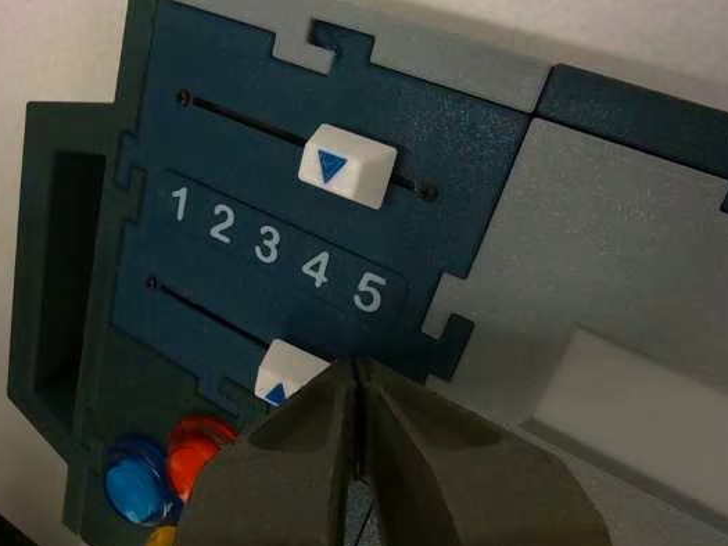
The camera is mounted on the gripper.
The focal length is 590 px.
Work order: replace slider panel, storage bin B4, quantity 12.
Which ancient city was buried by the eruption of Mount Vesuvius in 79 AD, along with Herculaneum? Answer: Pompeii
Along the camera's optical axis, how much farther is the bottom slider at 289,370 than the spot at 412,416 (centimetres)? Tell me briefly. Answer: Something like 4.4 cm.
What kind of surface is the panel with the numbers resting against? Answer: It is against a plain, pale surface.
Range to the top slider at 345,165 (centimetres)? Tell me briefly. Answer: About 12.1 cm from the camera.
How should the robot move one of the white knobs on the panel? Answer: Grip the knob lightly by its sides and slide it along its slot without pulling it upward.
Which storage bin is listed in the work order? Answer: The work order lists storage bin B4.
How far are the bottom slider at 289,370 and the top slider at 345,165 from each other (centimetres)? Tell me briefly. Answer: Straight line: 5.5 cm.
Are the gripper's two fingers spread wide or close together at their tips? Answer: The tips of the two fingers are close together.
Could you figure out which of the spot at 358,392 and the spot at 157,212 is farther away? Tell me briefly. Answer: The more distant is the spot at 157,212.
